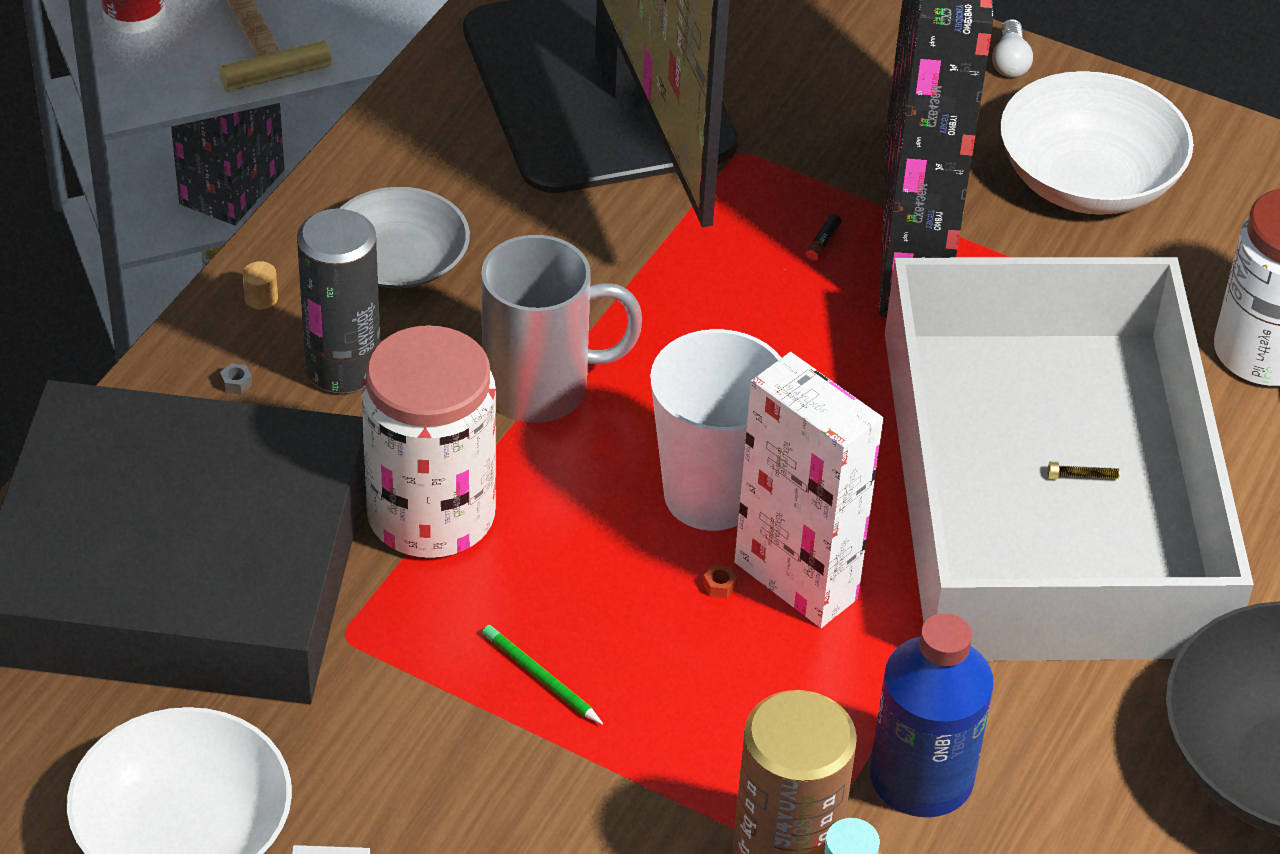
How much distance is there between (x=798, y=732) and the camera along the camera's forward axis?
1.757m

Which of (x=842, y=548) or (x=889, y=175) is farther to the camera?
(x=889, y=175)

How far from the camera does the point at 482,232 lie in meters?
2.213

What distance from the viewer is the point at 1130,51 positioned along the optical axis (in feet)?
12.103

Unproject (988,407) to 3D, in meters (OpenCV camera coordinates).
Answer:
(0.245, -0.014, 2.106)

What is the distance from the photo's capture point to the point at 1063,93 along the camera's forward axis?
7.527ft

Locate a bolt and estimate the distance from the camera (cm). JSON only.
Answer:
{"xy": [1081, 471], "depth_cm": 205.7}

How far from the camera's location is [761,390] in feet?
6.141

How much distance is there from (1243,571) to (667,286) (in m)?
0.491

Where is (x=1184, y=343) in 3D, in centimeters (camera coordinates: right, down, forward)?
(37.5, -5.7, 206.4)

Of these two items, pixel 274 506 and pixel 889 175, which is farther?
pixel 889 175

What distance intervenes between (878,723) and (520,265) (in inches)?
17.07

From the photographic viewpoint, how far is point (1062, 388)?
2121 millimetres

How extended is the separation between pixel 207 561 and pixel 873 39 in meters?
0.764

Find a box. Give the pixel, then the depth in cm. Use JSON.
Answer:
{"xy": [931, 128], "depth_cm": 203.2}

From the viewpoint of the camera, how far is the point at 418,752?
6.196ft

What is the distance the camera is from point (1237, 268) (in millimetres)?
2085

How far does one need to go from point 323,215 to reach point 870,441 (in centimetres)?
42.0
